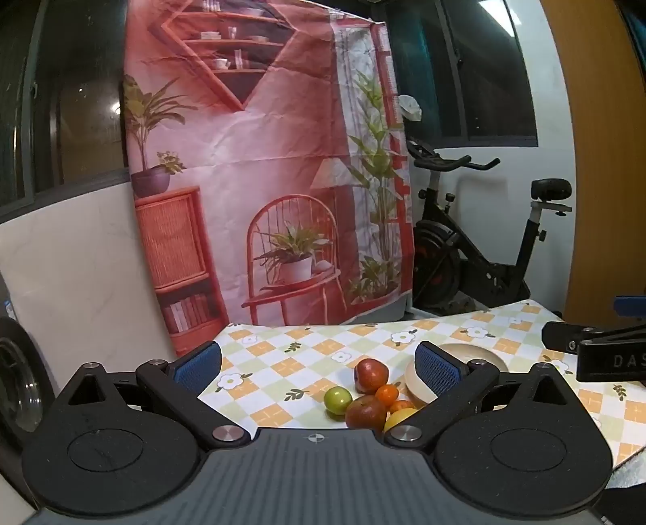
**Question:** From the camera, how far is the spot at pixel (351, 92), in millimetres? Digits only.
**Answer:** 1157

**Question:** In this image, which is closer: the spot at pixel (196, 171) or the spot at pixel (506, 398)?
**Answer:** spot at pixel (506, 398)

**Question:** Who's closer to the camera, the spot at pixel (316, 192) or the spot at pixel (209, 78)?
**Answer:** spot at pixel (209, 78)

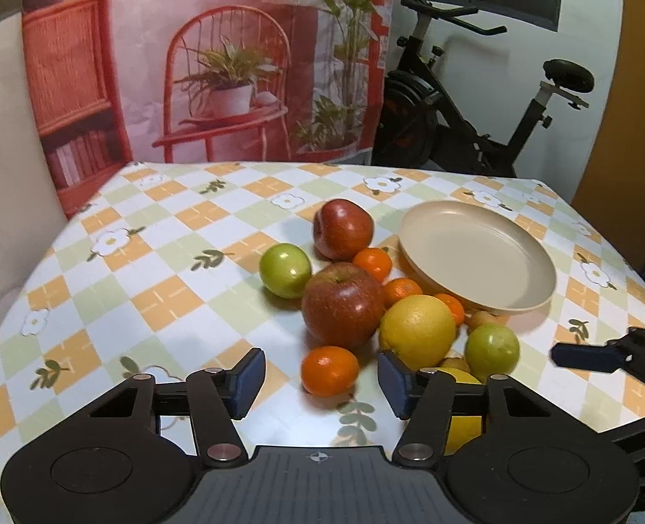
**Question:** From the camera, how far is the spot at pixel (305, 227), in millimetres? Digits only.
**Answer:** 385

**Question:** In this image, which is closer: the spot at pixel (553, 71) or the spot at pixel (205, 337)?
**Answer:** spot at pixel (205, 337)

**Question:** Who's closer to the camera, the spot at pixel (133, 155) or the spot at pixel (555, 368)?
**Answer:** spot at pixel (555, 368)

